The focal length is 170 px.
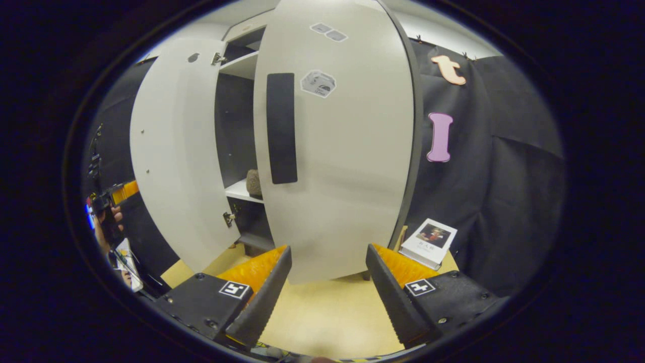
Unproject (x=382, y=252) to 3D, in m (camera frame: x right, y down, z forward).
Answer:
(0.052, 0.066, 0.124)

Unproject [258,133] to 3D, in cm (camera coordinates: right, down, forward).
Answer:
(-8.9, -8.0, 19.8)

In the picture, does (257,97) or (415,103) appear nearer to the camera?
(257,97)

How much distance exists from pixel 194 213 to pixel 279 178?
11.83 inches

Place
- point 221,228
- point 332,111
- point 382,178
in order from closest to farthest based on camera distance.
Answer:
point 332,111 → point 382,178 → point 221,228

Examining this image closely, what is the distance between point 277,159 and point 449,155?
3.215 ft

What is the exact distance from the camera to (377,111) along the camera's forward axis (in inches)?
8.89

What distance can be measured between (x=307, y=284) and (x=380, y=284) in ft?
1.496

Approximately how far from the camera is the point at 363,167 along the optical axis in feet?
0.847

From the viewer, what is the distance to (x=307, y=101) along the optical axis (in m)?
0.204

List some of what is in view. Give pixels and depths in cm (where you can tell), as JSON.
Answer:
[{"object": "floor", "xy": [327, 317]}, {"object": "white book", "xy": [428, 243], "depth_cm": 51.2}]

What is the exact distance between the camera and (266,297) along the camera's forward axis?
0.072 m

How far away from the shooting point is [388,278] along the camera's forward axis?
0.084 meters

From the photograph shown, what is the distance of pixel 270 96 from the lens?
17.4 centimetres

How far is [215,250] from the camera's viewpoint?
14.70 inches

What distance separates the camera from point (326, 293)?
401mm

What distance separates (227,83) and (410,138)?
0.546 metres

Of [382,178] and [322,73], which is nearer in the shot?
[322,73]
